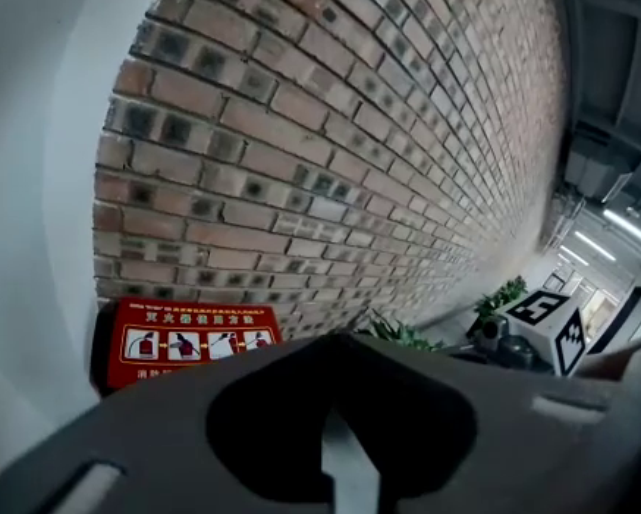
The image puts point (209, 96) at a depth of 284 millimeters.
The image puts point (385, 121) at a depth of 463 millimeters.
The image puts point (137, 157) at a depth of 288 millimeters.
The image puts point (414, 46) at a depth of 356 millimeters.
The image puts point (211, 347) at a depth of 433 millimeters.
